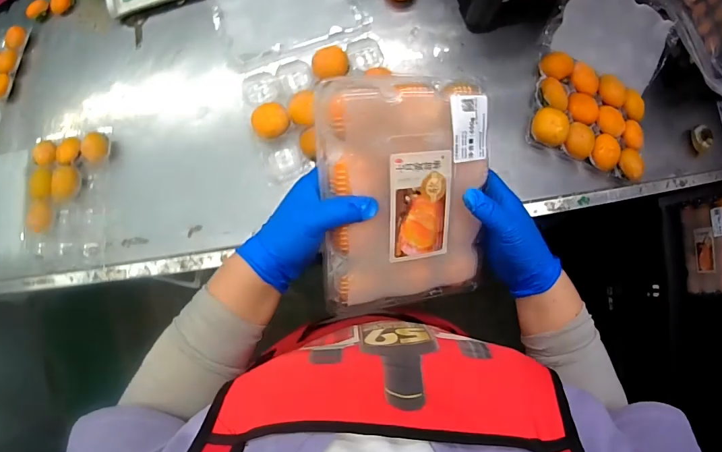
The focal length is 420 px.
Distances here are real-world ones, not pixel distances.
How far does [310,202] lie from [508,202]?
0.638ft

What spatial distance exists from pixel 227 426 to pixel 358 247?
20.3cm

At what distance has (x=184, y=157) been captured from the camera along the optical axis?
557mm

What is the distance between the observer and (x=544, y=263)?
374 millimetres

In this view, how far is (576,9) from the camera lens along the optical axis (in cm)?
48.3

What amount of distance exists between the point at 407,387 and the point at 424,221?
0.170 metres

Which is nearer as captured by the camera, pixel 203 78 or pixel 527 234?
pixel 527 234

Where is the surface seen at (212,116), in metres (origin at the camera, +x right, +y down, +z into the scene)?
(-0.210, -0.159, 0.558)

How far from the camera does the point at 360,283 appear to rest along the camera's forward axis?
385mm

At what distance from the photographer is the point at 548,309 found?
1.217 feet

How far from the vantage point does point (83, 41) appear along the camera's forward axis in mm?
559

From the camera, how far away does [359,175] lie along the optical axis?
0.343 metres

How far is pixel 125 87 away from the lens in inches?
22.07

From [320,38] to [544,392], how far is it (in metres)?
0.528

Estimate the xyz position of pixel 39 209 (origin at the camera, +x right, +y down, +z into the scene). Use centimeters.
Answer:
(-49.6, -2.7, 50.4)

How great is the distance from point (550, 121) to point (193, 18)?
1.845 ft

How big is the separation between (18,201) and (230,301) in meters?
0.516

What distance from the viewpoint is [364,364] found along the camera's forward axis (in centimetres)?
26.2

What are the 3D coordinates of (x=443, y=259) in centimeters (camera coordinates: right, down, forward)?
(8.1, 3.2, 40.0)
